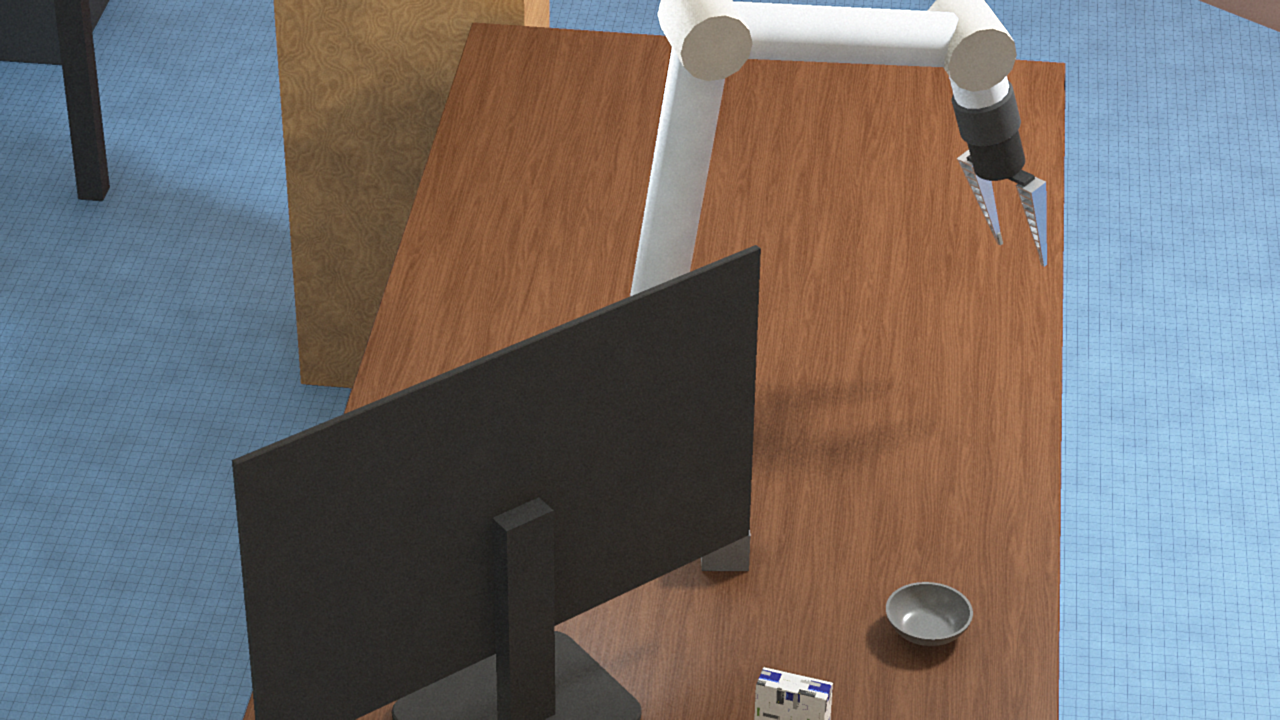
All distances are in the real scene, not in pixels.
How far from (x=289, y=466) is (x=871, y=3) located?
3.18 meters

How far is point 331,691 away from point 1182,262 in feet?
8.13

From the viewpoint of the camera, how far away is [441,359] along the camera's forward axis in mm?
3606

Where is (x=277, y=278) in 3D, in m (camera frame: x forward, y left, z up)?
(4.960, 0.598, 0.134)

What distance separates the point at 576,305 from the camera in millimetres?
3699

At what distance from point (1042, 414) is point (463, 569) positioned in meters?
0.89

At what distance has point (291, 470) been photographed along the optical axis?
2.73m

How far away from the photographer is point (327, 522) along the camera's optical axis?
279.1 cm

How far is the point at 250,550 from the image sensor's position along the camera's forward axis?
108.20 inches

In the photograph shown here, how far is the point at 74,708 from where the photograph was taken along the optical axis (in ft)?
13.53

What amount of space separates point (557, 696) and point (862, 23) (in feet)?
2.57

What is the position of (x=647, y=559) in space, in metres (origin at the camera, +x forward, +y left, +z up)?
(3.102, -0.008, -0.206)

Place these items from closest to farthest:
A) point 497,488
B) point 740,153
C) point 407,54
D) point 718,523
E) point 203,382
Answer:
1. point 497,488
2. point 718,523
3. point 740,153
4. point 407,54
5. point 203,382

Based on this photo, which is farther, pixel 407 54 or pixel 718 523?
pixel 407 54

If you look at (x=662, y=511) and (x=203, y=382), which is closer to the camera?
(x=662, y=511)

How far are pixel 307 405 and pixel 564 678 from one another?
162.6 centimetres

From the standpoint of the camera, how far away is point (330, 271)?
4585 millimetres

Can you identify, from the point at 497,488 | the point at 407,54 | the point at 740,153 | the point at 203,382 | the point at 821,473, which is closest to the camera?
the point at 497,488

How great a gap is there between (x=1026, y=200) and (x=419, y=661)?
90.9 centimetres

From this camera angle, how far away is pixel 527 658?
3.02 m

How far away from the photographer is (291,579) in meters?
2.80

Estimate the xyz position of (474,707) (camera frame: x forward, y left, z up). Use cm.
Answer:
(310.1, 17.1, -35.8)
